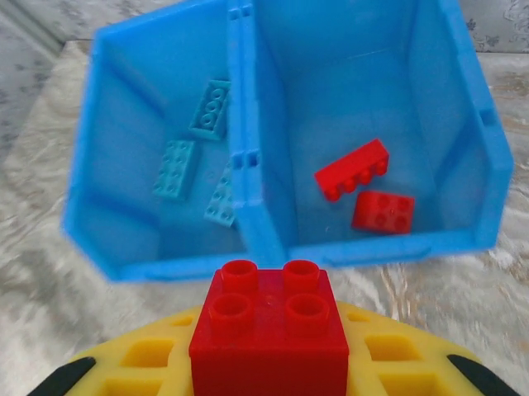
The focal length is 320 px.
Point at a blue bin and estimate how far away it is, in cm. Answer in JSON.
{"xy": [165, 263], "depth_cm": 27.5}
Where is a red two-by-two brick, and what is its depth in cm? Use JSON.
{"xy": [266, 331], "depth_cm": 6.3}
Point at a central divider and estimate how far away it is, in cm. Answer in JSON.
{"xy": [249, 123], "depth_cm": 22.7}
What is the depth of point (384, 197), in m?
0.270
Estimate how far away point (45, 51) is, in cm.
53.6
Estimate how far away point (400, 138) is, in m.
0.304
